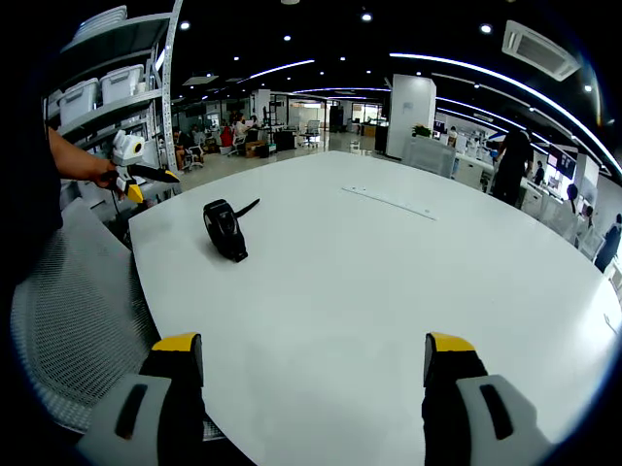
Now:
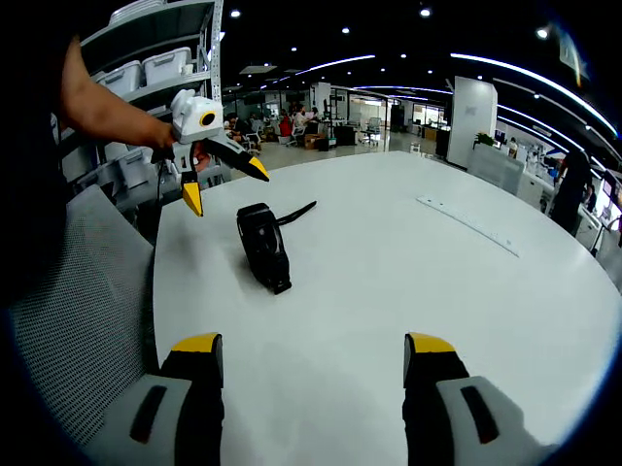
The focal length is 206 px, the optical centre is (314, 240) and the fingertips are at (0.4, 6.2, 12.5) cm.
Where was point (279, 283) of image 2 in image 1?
[239, 254]
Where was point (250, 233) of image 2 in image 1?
[215, 218]
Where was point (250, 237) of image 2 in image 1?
[216, 221]
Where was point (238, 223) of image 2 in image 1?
[205, 215]
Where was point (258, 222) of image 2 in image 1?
[220, 211]
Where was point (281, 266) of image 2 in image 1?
[239, 242]
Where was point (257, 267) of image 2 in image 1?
[220, 245]
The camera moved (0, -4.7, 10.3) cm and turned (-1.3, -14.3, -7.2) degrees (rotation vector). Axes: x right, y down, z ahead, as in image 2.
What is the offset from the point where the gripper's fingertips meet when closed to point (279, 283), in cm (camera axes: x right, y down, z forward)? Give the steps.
In image 1: (239, 254)
Lens distortion: small
Corrected for the turn = (239, 254) rotated by (1.3, 14.3, 7.2) degrees = (293, 243)
Shift in y = 243 - 283 = -40 px
Pixels from centre = 243 - 240 = 3 px
Depth = (focal length * move down - pixels from centre * move ahead) / shift = (206 * (-4.7) - 3 * 10.3) / (-40) = (-968.2 - 30.9) / (-40) = -999.1 / (-40) = 25.0 cm
Right of the camera ~ -4.4 cm
Down from the camera ~ 5.4 cm
Offset = (right, down, depth) - fingertips = (-4.4, 5.4, 25.0) - (0.4, 6.2, 12.5) = (-4.8, -0.8, 12.5) cm
Is that point where the fingertips would close? no
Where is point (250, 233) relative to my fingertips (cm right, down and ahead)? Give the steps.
In image 1: (215, 218)
Lens distortion: too large to triangulate
Estimated depth ~ 23.0 cm
Right of the camera ~ -7.5 cm
Down from the camera ~ -0.8 cm
Offset = (right, down, depth) - fingertips = (-7.5, -0.8, 23.0) - (0.4, 6.2, 12.5) = (-7.9, -7.0, 10.5) cm
Is that point where the fingertips would close? no
